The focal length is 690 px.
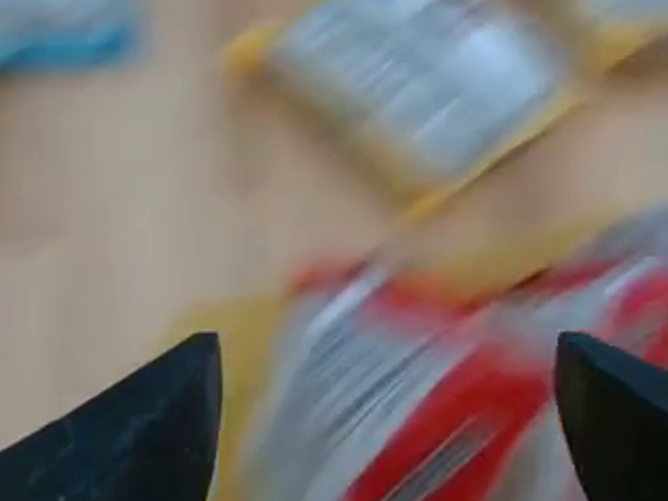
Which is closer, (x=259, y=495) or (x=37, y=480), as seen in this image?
(x=37, y=480)

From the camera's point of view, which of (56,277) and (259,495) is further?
(56,277)

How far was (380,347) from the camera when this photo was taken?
0.28 m

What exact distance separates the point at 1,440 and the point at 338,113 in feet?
0.65

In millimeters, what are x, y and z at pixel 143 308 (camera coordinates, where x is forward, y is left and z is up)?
(293, 81, -25)

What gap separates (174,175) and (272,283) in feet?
0.24

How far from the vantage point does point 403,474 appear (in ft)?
0.85

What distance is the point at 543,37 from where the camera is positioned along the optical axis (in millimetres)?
386

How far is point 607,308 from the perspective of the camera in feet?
1.00

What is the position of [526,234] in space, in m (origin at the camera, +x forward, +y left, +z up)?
(0.325, -0.091, 0.008)

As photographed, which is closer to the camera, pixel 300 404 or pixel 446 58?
pixel 300 404

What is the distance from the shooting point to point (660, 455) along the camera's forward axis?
0.260 ft

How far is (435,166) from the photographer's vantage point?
30.6 cm

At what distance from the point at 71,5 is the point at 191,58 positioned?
0.06 meters

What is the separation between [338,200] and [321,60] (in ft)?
0.22

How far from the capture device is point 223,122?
34.2 centimetres

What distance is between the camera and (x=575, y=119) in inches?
14.17

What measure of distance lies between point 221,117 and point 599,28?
0.20 m

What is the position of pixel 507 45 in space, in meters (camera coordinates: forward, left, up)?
(0.332, -0.085, 0.100)

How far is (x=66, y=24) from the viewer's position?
33.7cm

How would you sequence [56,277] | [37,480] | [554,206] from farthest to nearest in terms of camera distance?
[554,206]
[56,277]
[37,480]

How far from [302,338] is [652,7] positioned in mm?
251

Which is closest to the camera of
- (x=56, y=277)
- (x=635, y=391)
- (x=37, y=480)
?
(x=37, y=480)
